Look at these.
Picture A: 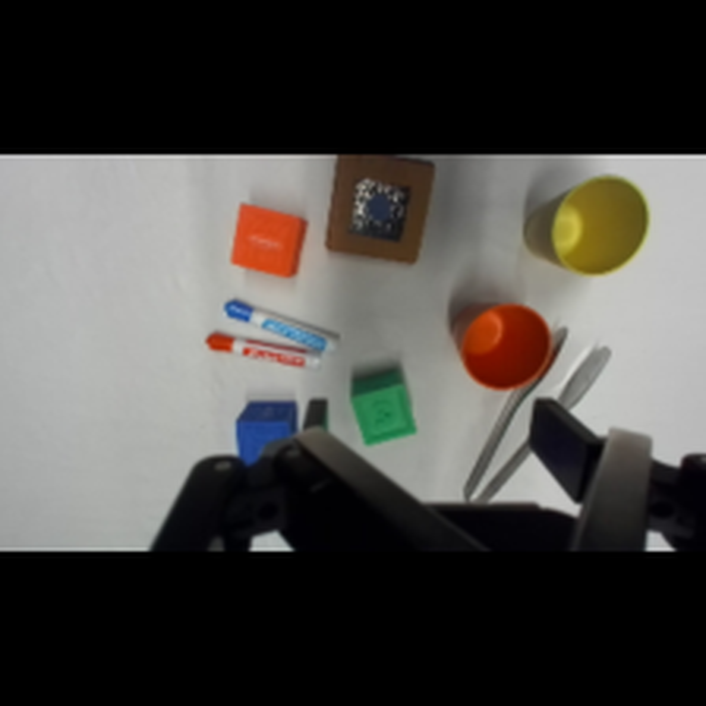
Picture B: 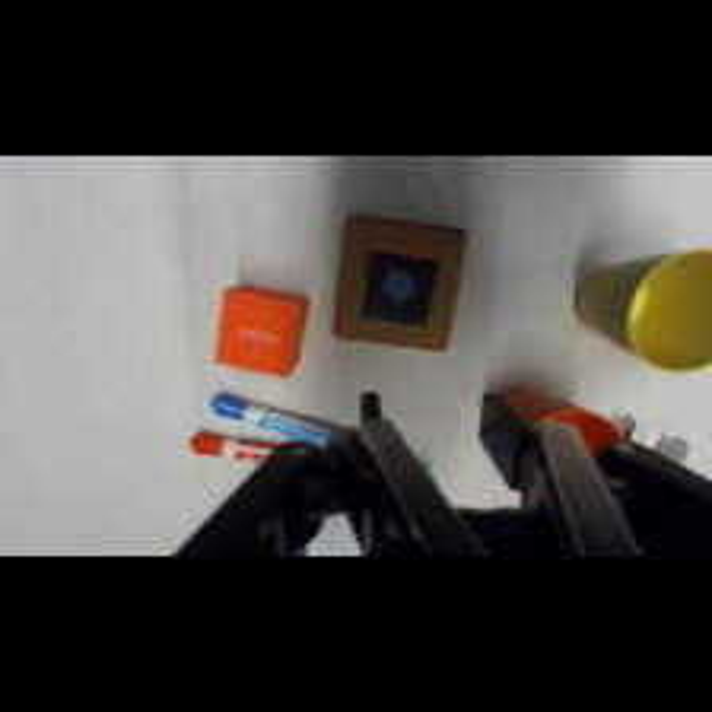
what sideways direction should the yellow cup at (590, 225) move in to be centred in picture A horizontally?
left

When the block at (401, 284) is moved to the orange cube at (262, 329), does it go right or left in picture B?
left

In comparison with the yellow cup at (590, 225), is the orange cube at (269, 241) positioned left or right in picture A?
left

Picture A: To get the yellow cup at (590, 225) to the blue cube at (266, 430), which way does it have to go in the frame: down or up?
down

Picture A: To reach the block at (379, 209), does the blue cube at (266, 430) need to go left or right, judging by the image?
right

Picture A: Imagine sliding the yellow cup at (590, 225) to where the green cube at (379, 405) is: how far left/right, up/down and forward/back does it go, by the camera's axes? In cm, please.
left: 21.0 cm, down: 18.2 cm, forward: 1.6 cm

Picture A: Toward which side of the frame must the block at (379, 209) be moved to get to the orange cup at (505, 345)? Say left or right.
right

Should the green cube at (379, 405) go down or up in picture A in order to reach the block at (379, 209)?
up

